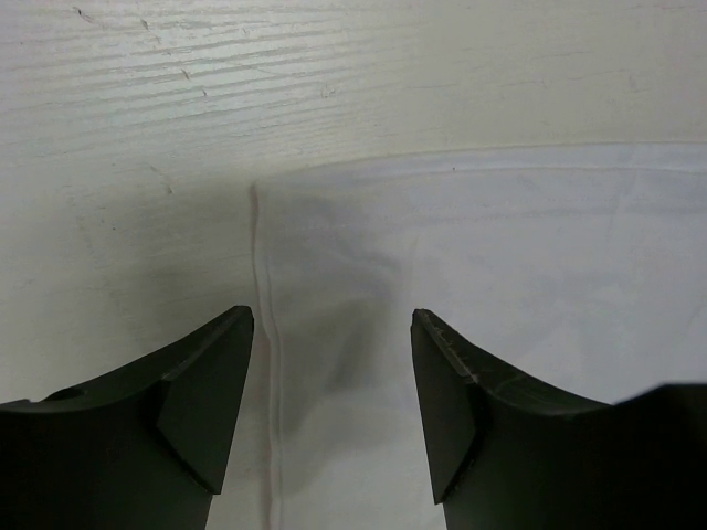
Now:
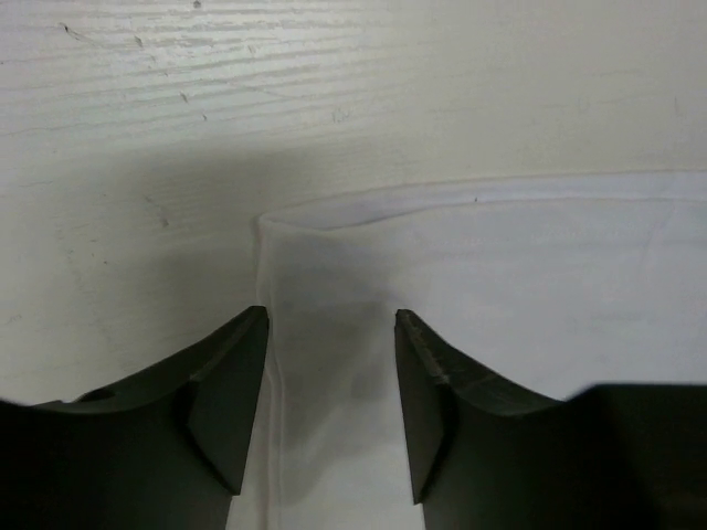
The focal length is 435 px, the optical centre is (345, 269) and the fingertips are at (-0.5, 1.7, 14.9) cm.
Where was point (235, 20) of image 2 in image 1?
[231, 5]
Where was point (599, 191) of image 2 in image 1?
[566, 161]
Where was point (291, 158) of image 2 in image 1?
[283, 131]
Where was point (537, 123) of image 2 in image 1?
[506, 98]
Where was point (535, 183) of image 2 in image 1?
[507, 154]
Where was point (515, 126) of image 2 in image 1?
[486, 101]
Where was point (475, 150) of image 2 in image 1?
[451, 123]
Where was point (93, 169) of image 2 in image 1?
[103, 140]
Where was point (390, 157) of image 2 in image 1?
[374, 129]
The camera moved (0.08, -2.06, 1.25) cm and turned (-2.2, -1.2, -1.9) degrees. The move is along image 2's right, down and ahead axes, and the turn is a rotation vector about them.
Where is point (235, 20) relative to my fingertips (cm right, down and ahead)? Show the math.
Match in image 1: (231, 5)
Lens distortion: small
Corrected for the turn = (231, 5) rotated by (2.2, 1.2, 1.9) degrees = (247, -21)
Parallax in y = -21 - 20 = -41 px
Pixels from centre = -21 - 269 = -290 px
Depth = (focal length * move down - pixels from centre * move ahead) / parallax = (435 * (-2.06) - (-290) * 1.25) / (-41) = (-896.1 - (-362.5)) / (-41) = -533.6 / (-41) = 13.0 cm
Right of the camera = (x - centre x) * depth / focal length = (235 - 345) * 13.0 / 435 = -3.3 cm
Down from the camera = (y - centre y) * depth / focal length = (20 - 269) * 13.0 / 435 = -7.4 cm
From the fingertips = (right, down, depth) - fingertips = (-3.3, -7.4, 13.0) - (-0.5, 1.7, 14.9) = (-2.8, -9.1, -1.9) cm
If I closed now, would that point be between the fingertips? no
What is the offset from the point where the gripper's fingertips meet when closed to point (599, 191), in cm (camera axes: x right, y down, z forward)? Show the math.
Match in image 1: (566, 161)
Lens distortion: small
Corrected for the turn = (566, 161) rotated by (2.2, 1.2, 1.9) degrees = (584, 150)
Parallax in y = 150 - 191 = -41 px
Pixels from centre = 150 - 269 = -119 px
Depth = (focal length * move down - pixels from centre * move ahead) / parallax = (435 * (-2.06) - (-119) * 1.25) / (-41) = (-896.1 - (-148.75)) / (-41) = -747.35 / (-41) = 18.2 cm
Right of the camera: about 10.8 cm
Down from the camera: about -3.3 cm
From the fingertips = (right, down, depth) - fingertips = (10.8, -3.3, 18.2) - (-0.5, 1.7, 14.9) = (11.3, -5.0, 3.3) cm
If I closed now, would that point be between the fingertips? no
